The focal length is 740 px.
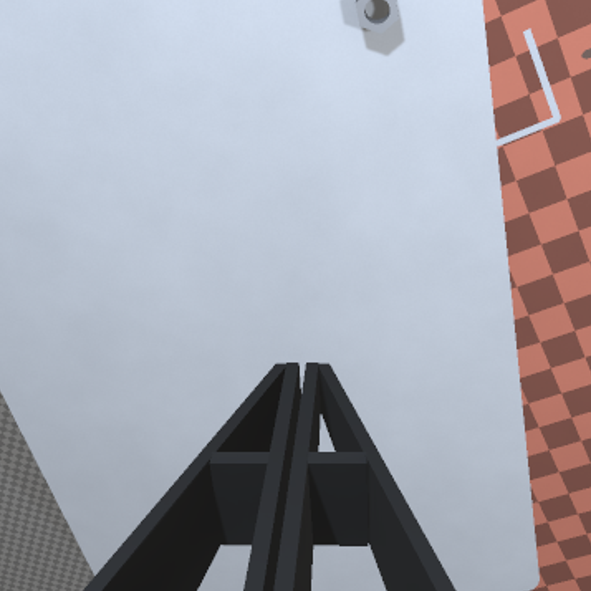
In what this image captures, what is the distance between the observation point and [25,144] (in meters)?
0.274

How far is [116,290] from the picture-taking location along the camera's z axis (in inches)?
12.03

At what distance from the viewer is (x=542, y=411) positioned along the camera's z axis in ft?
1.049

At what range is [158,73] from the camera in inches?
10.01

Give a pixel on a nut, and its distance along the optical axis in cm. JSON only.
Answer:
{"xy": [371, 22], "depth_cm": 23.1}

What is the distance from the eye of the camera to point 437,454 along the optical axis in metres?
0.338

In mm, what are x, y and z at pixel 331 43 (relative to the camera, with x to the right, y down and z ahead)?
(12, -84, 243)

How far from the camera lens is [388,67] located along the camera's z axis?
0.245m

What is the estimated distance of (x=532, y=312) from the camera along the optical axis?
293mm

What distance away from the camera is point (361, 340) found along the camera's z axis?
12.11 inches

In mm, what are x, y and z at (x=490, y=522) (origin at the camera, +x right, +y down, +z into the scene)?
(93, 107, 358)
